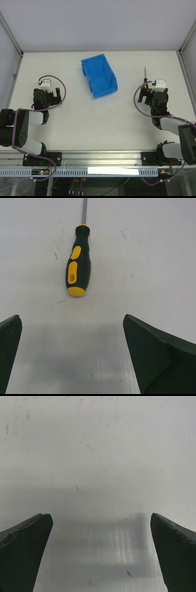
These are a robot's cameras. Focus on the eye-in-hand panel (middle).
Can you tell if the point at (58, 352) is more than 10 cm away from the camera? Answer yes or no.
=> yes
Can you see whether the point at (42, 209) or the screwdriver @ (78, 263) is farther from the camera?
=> the point at (42, 209)
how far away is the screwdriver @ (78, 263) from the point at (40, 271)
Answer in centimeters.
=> 6.0 cm
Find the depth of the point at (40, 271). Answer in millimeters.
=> 228 mm
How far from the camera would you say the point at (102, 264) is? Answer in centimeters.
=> 23.9 cm
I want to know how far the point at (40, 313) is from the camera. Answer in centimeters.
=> 20.8 cm
